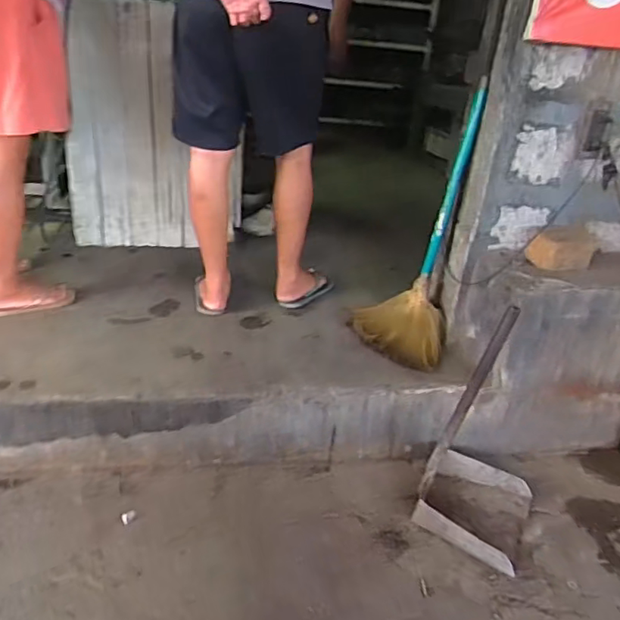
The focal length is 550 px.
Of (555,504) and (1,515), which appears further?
(555,504)

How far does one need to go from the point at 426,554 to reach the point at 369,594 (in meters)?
0.188

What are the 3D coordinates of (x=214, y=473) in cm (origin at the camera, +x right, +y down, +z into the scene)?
(-25.0, 41.7, 146.2)

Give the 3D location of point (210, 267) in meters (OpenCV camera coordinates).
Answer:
(-0.305, -0.132, 1.658)

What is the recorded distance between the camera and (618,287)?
4.771ft

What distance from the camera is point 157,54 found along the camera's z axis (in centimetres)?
184.5

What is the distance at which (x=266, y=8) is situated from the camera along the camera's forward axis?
1.168 metres

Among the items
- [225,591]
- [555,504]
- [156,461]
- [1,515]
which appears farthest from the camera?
[555,504]

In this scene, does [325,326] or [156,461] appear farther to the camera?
[325,326]

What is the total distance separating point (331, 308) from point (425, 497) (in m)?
0.638

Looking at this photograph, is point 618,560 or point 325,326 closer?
point 618,560

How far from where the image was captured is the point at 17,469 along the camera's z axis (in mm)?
1356

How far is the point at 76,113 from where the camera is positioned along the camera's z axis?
1.873 metres

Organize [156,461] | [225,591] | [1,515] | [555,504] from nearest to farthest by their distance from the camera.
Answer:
[225,591]
[1,515]
[156,461]
[555,504]

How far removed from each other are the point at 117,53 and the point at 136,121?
0.768 ft

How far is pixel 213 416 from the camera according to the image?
1.384m

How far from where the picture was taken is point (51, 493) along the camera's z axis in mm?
1336

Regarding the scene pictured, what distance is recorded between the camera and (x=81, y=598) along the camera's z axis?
111.4cm

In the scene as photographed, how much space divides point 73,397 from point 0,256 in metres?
0.524

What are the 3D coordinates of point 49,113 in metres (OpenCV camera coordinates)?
(-0.735, -0.553, 1.491)

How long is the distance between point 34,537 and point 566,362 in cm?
136.4

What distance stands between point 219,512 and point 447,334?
2.647 feet

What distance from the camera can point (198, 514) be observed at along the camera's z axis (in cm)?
133.1
